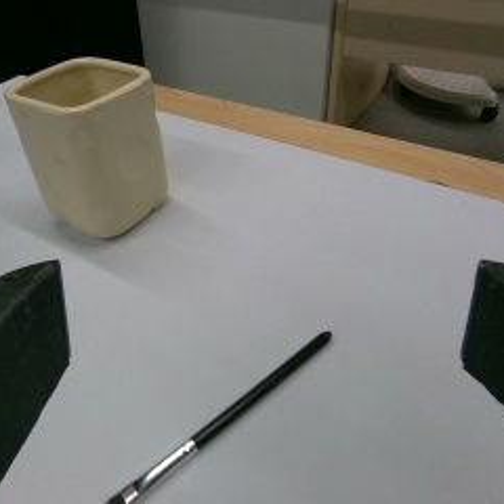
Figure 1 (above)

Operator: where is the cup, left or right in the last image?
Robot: Left.
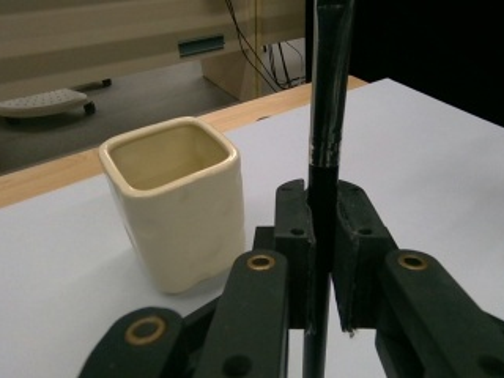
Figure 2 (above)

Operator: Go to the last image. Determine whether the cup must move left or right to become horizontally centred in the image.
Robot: Right.
